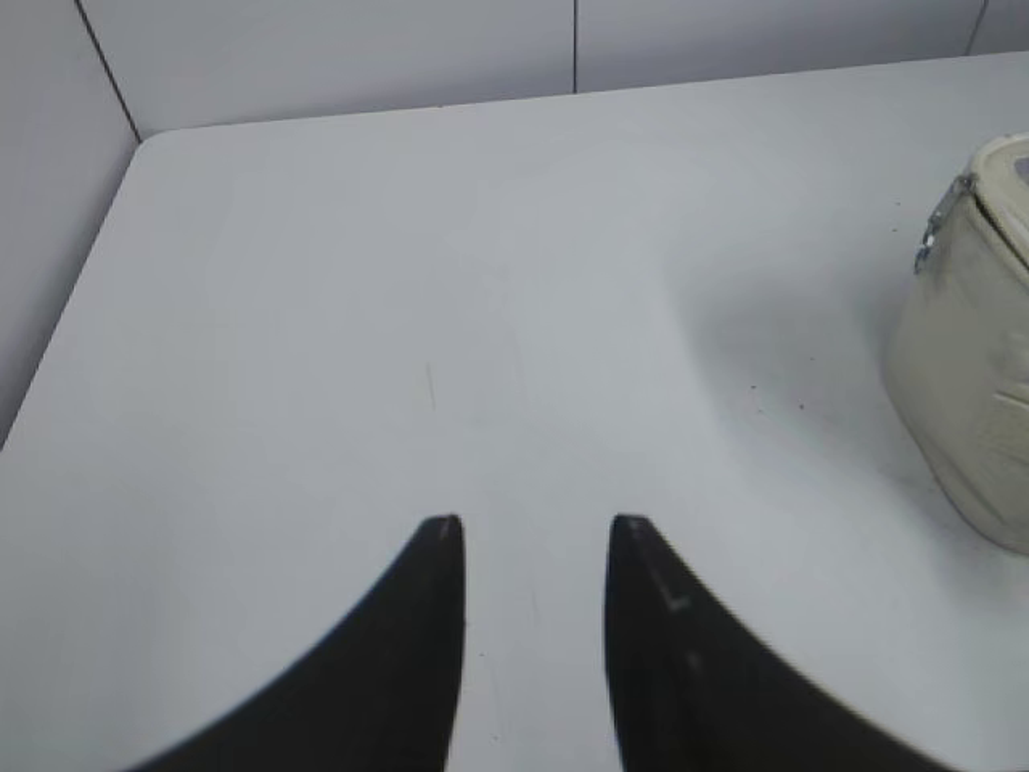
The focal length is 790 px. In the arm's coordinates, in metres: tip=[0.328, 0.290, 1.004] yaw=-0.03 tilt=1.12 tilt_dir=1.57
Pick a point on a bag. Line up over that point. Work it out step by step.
Bag: at (973, 356)
Where the gripper would land: below the picture
Offset right in the picture ≈ 0.193 m
Offset up in the picture ≈ 0.189 m
Picture right, in the arm's axes = (cos(yaw), sin(yaw)) = (cos(-0.03), sin(-0.03)) = (1.000, -0.030)
Picture up, in the arm's axes = (-sin(yaw), cos(yaw)) = (0.030, 1.000)
Move = offset right × picture right + offset up × picture up = 0.193 × (1.000, -0.030) + 0.189 × (0.030, 1.000) = (0.199, 0.183) m
Goal = tip + move = (0.328, 0.290) + (0.199, 0.183) = (0.527, 0.473) m
Distance to move = √(0.199² + 0.183²) = 0.270 m
Already lined up (within 0.02 m)? 0.270 ≥ 0.02, so no
